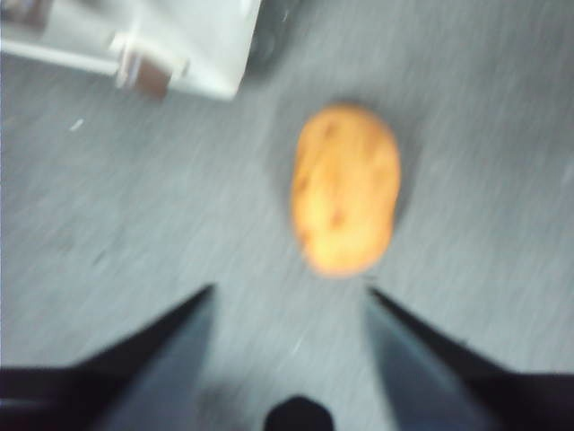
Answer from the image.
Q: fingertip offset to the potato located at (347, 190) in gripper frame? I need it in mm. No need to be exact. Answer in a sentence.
In gripper coordinates, the offset from the fingertips to the potato located at (347, 190) is 30 mm right, 5 mm up and 95 mm forward.

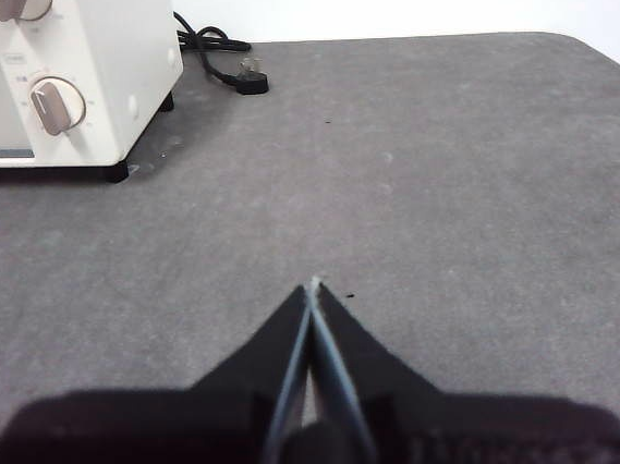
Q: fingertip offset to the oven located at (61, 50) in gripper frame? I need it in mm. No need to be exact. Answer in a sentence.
In gripper coordinates, the offset from the fingertips to the oven located at (61, 50) is 164 mm left, 48 mm up and 220 mm forward.

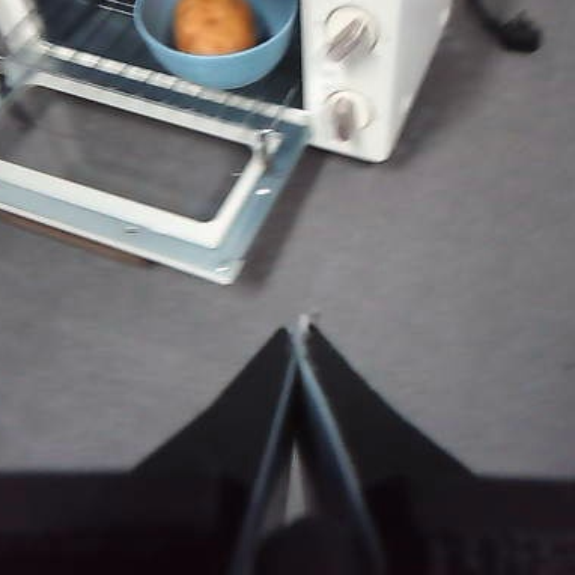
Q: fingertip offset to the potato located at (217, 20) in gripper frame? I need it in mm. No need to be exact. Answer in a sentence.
In gripper coordinates, the offset from the fingertips to the potato located at (217, 20) is 60 mm left, 24 mm up and 391 mm forward.

